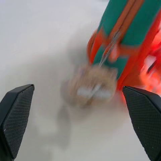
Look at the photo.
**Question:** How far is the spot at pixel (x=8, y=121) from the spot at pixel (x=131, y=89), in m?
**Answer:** 0.081

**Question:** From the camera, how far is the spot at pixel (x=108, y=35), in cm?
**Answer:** 18.1

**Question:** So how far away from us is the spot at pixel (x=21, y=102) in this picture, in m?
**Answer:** 0.075

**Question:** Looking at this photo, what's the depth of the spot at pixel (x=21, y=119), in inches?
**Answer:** 2.9

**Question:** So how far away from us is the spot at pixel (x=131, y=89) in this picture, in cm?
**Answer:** 9.8

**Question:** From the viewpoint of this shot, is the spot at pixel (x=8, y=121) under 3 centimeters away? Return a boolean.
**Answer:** False

